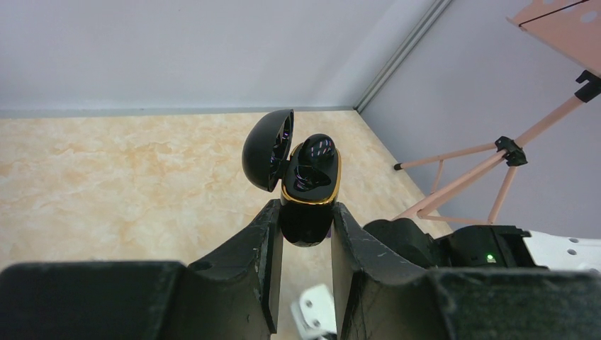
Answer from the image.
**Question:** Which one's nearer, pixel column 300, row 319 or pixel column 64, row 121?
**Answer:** pixel column 300, row 319

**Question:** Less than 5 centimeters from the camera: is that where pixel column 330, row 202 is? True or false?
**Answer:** false

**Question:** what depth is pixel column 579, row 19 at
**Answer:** about 48.8 centimeters

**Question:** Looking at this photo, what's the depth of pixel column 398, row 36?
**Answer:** about 86.4 centimeters

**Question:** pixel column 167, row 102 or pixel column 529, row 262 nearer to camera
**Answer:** pixel column 529, row 262

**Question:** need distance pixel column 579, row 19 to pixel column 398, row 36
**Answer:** about 43.7 centimeters

